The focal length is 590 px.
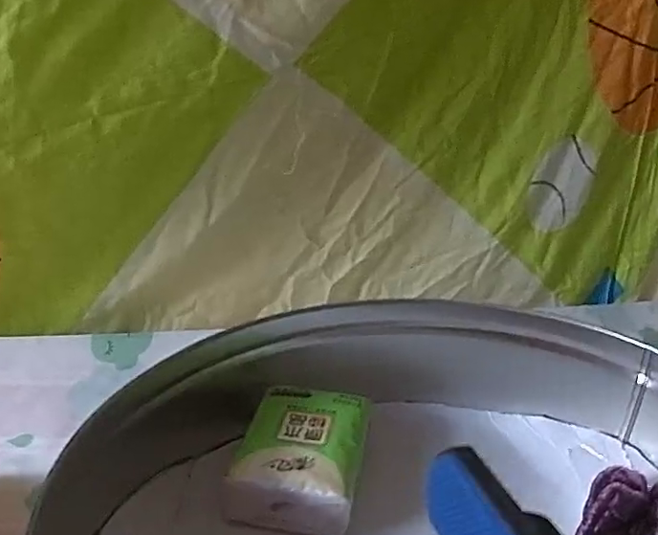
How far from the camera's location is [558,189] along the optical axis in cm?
40.7

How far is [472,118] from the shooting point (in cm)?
38.1

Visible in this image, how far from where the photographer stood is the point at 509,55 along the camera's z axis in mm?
370

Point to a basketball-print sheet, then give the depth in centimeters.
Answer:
(105, 12), 27.6 centimeters

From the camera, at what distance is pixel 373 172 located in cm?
38.0

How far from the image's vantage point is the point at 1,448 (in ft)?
0.834

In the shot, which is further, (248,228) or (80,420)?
(248,228)

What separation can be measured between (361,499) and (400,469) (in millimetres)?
28

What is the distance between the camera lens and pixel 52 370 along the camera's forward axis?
32.5cm

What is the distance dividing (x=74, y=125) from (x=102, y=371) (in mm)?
148

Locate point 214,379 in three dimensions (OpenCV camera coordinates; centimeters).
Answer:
(-4.8, 4.8, 24.4)

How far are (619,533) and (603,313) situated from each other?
276 mm

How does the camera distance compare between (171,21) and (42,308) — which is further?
(42,308)

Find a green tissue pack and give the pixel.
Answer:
(296,459)

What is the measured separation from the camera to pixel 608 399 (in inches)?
10.40

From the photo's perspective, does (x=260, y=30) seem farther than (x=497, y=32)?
No

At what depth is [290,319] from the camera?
0.867ft

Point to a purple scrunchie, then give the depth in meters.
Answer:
(636, 526), 0.182 meters

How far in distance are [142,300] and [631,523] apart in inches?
12.41

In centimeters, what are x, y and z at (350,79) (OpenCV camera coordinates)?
(1.7, -11.3, 34.5)
